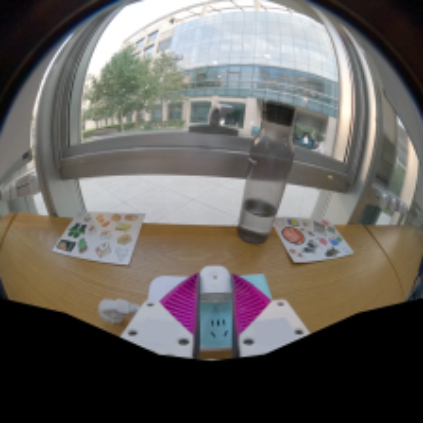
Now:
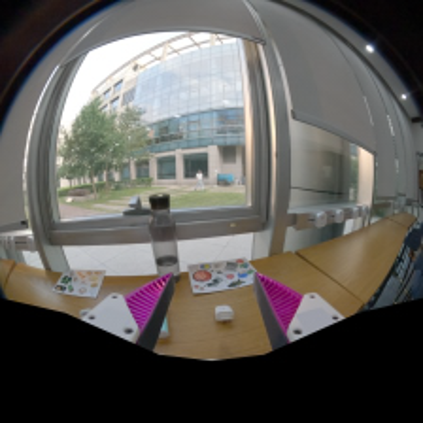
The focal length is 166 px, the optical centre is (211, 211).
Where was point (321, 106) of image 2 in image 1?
out of view
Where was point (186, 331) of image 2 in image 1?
hidden
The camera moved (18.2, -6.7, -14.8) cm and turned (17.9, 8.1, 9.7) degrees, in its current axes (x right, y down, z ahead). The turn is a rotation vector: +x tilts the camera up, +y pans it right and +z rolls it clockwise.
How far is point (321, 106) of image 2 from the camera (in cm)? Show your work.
Same point in image 1: out of view, so can't triangulate
Depth ≈ 49.5 cm
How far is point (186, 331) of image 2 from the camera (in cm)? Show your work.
Same point in image 1: hidden, so can't triangulate
Depth ≈ 27.4 cm
